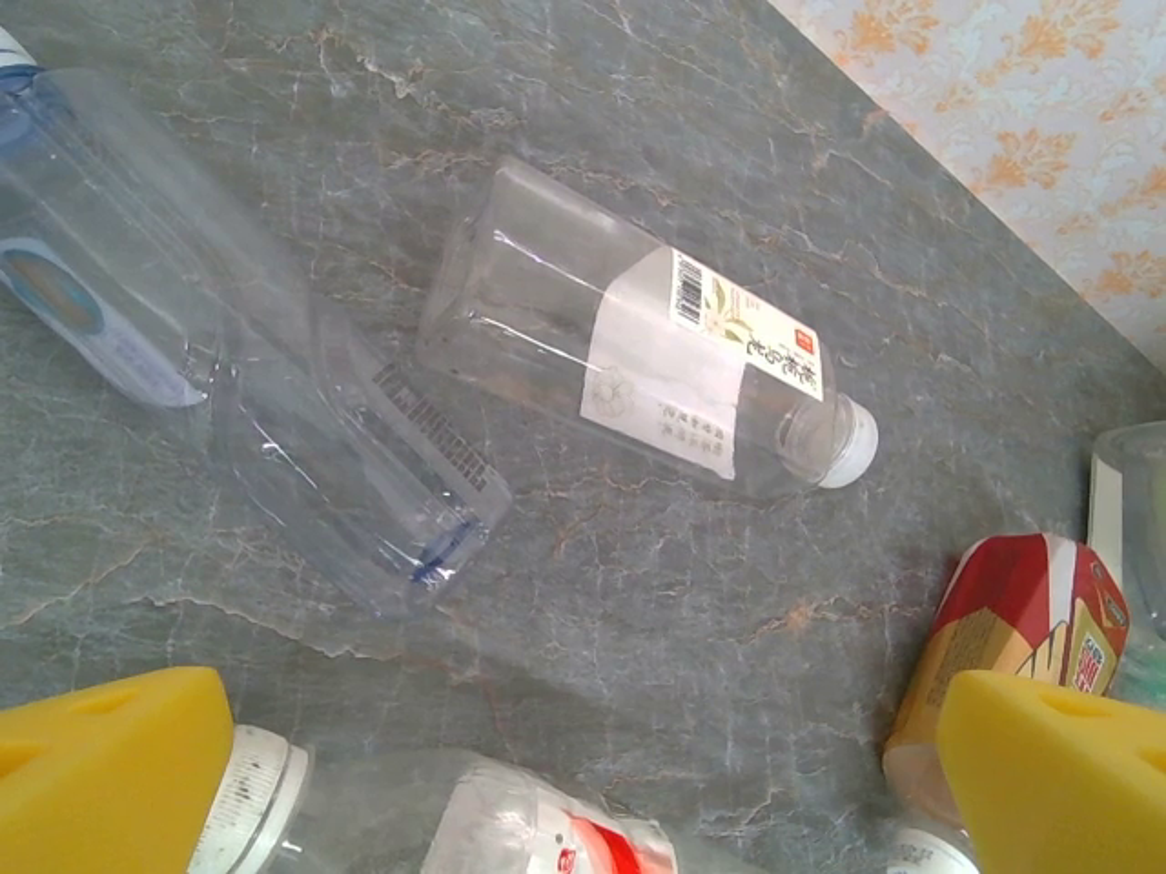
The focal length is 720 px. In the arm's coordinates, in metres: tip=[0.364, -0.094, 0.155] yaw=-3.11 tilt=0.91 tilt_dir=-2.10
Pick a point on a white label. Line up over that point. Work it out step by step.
White label: pixel (627, 355)
Where the gripper would land: (315, 675)
Offset right in the image: about 0.084 m
Offset up in the image: about 0.102 m
Image right, in the arm's axes = (cos(yaw), sin(yaw)) = (cos(-3.11), sin(-3.11)) = (-1.000, -0.032)
Image up, in the arm's axes = (-sin(yaw), cos(yaw)) = (0.032, -1.000)
Move = offset right * image right + offset up * image up = 0.084 * (-1.000, -0.032) + 0.102 * (0.032, -1.000) = (-0.081, -0.105) m
Goal = tip + move = (0.364, -0.094) + (-0.081, -0.105) = (0.283, -0.199) m
Distance to move = sqrt((-0.081)^2 + (-0.105)^2) = 0.133 m
Lined up to begin with (within 0.02 m)? 0.133 >= 0.02, so no
